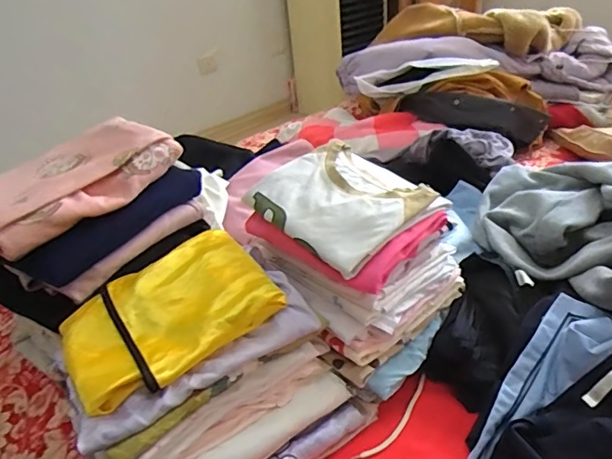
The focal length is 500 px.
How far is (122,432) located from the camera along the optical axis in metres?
0.521

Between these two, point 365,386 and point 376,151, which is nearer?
point 365,386

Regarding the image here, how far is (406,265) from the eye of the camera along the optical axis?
0.648 metres

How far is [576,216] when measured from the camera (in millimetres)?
788

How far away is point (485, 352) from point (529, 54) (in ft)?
3.145

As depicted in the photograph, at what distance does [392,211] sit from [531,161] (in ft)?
2.848

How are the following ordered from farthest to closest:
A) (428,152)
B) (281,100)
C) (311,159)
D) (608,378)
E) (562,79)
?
(281,100) > (562,79) > (428,152) > (311,159) > (608,378)

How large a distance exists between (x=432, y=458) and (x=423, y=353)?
0.137 m

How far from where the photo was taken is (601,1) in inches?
83.54

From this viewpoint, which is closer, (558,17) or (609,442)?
(609,442)

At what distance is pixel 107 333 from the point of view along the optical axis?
0.583 metres

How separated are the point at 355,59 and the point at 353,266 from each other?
3.092 feet

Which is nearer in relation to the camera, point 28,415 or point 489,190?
point 28,415

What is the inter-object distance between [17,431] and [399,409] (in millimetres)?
550

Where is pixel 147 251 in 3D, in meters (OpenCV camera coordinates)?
(-0.217, 0.031, 0.738)

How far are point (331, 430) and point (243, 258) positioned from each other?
24.4 cm

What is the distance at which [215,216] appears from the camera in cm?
99.2

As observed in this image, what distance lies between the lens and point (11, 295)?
95.4cm

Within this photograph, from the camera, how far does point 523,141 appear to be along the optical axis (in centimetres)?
123.7

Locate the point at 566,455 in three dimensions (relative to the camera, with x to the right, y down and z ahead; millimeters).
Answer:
(294, 255, 525)

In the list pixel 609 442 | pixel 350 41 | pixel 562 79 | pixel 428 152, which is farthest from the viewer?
pixel 350 41

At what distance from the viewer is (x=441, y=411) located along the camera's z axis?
0.681m

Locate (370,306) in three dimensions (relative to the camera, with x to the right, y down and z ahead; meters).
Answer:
(0.081, 0.095, 0.610)
